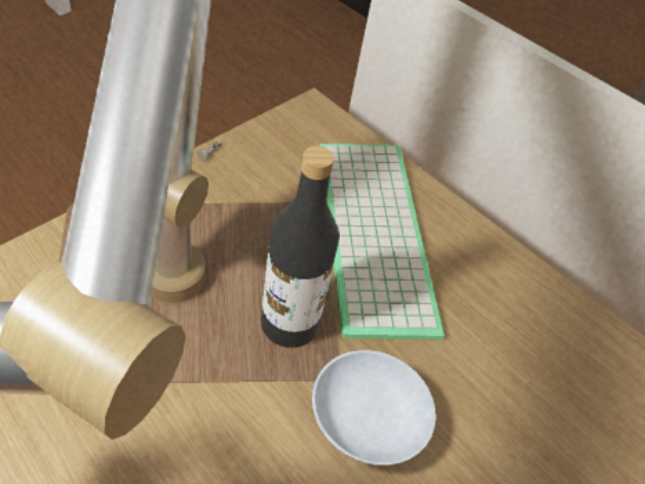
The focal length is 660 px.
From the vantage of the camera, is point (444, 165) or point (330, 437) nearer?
point (330, 437)

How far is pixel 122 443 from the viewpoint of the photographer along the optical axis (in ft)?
2.452

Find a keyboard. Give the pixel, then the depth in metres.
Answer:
(379,248), 0.966 metres

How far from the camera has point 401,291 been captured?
924 millimetres

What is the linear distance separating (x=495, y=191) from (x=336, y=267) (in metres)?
0.390

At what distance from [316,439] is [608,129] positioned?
23.02 inches

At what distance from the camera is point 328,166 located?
645mm

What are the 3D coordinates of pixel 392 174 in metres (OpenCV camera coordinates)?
(0.107, -0.104, 1.060)

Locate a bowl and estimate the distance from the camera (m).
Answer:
(373, 407), 0.821 m

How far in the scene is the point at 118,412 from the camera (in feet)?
1.047

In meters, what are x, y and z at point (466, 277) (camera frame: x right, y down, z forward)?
(0.197, 0.049, 0.972)

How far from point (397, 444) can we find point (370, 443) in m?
0.030

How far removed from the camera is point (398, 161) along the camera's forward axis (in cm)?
108.1

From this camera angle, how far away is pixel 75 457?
72.8 cm

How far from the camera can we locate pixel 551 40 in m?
2.599

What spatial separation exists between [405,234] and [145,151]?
66.5cm

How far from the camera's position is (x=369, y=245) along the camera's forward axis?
96.3cm

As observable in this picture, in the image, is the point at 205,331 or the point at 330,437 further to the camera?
the point at 205,331
